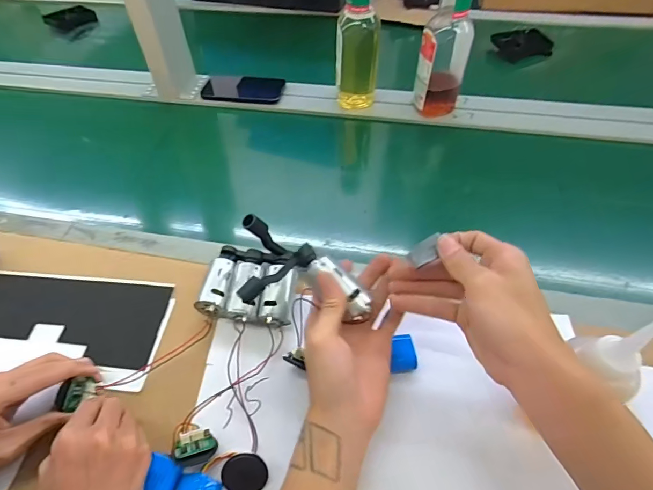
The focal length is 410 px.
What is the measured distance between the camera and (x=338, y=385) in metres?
0.31

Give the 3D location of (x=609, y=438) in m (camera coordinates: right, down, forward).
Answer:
(0.176, 0.121, 0.262)

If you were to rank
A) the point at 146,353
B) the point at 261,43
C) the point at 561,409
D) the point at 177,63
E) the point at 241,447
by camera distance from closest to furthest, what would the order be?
the point at 561,409 < the point at 241,447 < the point at 146,353 < the point at 177,63 < the point at 261,43

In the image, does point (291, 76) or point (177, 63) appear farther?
point (291, 76)

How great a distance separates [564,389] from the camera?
26.7cm

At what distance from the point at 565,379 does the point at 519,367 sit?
0.03 meters

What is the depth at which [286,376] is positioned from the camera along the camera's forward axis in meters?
0.40

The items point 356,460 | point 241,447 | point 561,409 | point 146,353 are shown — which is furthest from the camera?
point 146,353

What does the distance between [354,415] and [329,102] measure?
54.1cm

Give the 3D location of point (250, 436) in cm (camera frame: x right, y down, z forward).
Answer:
(-7.0, 17.6, 36.7)

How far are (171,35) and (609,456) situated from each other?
0.76m

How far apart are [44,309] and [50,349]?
0.185 feet

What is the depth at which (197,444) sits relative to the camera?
345 millimetres

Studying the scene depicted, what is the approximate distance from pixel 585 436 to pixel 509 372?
55 millimetres

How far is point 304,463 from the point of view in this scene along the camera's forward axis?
0.30m

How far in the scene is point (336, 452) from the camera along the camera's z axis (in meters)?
0.30

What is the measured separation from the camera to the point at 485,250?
340mm

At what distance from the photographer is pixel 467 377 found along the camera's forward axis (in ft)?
1.29

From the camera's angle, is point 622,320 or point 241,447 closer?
point 241,447

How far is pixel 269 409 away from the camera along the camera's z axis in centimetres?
38.5

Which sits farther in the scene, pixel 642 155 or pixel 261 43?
pixel 261 43

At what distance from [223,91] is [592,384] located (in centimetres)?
106.4

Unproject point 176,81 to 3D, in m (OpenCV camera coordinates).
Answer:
(-0.264, -0.285, 0.702)
